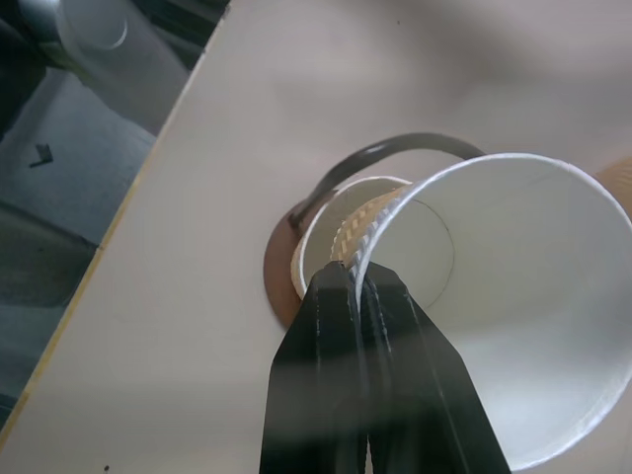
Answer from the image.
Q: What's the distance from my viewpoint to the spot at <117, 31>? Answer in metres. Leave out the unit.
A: 0.333
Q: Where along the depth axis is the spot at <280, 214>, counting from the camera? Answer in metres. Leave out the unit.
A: 0.250
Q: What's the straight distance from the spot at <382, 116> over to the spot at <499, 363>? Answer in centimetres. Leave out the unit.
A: 20.5
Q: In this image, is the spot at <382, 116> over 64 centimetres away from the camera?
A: no
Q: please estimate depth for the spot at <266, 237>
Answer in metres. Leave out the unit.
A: 0.247
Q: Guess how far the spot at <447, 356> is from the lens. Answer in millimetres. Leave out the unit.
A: 64
